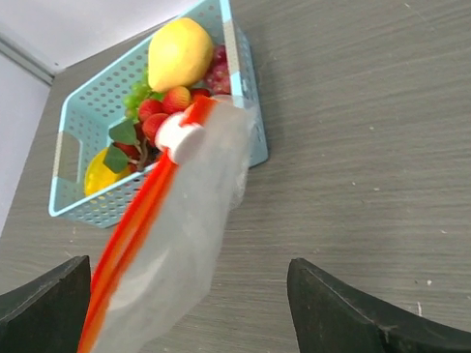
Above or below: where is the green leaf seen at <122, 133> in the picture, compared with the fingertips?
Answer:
above
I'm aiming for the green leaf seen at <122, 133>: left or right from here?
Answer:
left
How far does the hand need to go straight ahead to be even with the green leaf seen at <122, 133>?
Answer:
282 mm
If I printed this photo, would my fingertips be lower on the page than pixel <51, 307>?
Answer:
no
